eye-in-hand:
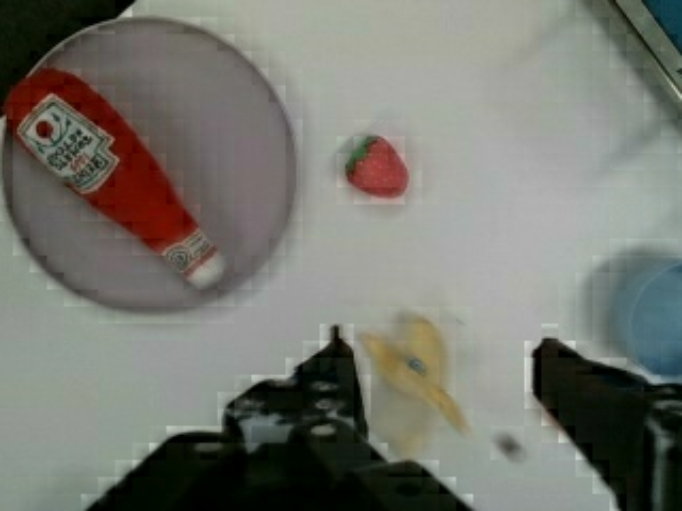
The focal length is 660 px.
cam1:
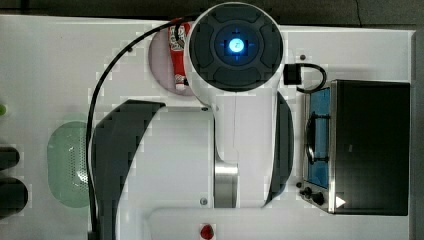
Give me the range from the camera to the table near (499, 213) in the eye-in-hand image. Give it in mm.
600 mm

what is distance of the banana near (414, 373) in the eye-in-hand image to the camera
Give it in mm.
592 mm

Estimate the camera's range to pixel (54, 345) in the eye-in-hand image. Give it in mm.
576 mm

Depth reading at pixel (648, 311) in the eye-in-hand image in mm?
599 mm

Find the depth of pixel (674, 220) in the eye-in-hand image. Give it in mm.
604 mm

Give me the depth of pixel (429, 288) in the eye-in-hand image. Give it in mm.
595 mm

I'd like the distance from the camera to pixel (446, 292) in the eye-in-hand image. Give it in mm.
596 mm

